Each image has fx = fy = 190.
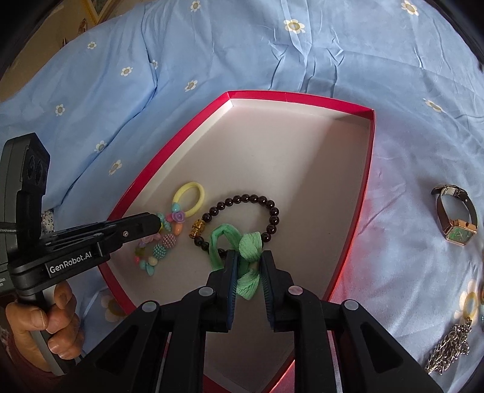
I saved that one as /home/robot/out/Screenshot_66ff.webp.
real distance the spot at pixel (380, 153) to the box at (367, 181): 8 cm
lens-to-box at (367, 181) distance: 11 cm
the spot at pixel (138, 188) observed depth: 19 cm
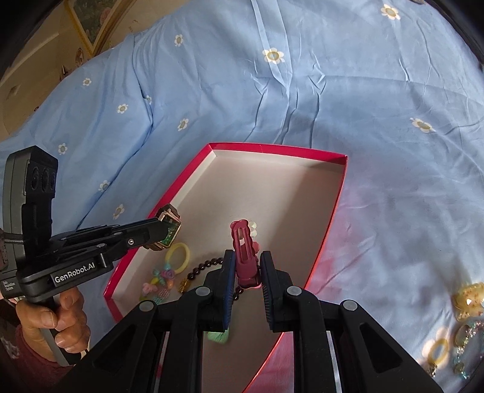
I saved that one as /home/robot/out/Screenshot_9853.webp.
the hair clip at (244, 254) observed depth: 13 cm
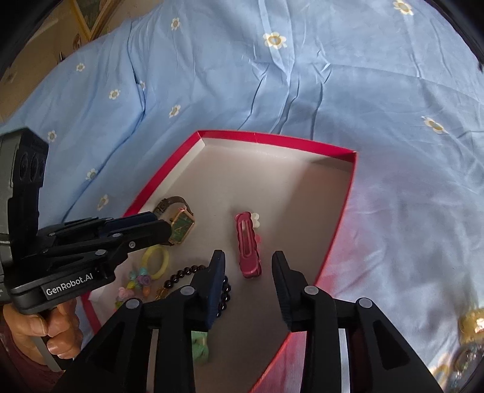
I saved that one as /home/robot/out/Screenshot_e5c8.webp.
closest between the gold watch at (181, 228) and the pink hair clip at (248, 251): the pink hair clip
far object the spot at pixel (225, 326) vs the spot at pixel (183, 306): the spot at pixel (225, 326)
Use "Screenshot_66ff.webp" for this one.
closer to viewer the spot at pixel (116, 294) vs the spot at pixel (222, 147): the spot at pixel (116, 294)
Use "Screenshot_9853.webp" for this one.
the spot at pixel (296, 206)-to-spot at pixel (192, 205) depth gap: 6 cm
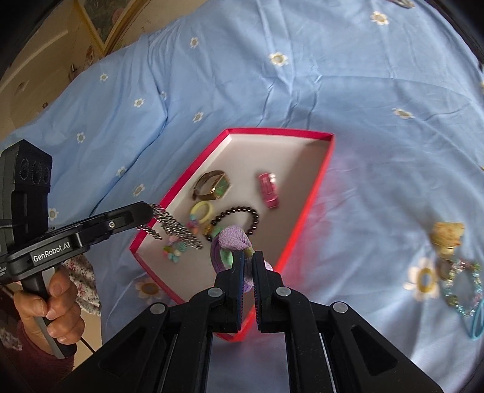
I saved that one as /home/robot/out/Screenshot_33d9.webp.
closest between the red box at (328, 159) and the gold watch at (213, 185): the red box
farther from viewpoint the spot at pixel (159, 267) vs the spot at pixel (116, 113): the spot at pixel (116, 113)
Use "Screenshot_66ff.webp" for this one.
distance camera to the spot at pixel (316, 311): 6 cm
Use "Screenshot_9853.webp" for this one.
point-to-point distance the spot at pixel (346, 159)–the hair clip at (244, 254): 15 cm
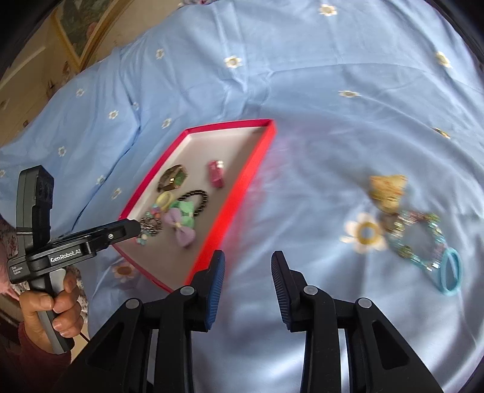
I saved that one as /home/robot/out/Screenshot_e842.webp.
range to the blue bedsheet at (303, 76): 36 cm
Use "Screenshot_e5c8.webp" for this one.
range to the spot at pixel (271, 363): 8 cm
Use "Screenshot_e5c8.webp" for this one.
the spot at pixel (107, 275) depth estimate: 8 cm
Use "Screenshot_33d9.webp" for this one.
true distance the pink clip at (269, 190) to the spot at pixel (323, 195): 7 cm
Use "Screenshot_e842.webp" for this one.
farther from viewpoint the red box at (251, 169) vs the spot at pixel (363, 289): the red box at (251, 169)
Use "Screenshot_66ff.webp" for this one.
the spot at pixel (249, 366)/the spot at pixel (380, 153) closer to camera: the spot at pixel (249, 366)
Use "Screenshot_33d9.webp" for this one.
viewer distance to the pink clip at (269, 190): 24 cm
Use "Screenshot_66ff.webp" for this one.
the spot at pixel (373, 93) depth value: 20 cm
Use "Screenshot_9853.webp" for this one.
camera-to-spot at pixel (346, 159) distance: 18 cm
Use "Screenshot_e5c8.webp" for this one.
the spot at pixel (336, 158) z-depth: 16 cm
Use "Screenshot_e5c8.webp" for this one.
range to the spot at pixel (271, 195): 18 cm
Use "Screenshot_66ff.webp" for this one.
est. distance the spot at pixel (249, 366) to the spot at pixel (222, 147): 22 cm
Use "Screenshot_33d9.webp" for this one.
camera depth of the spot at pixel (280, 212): 22 cm
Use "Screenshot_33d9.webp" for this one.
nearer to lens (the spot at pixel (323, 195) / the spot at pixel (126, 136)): the spot at pixel (323, 195)
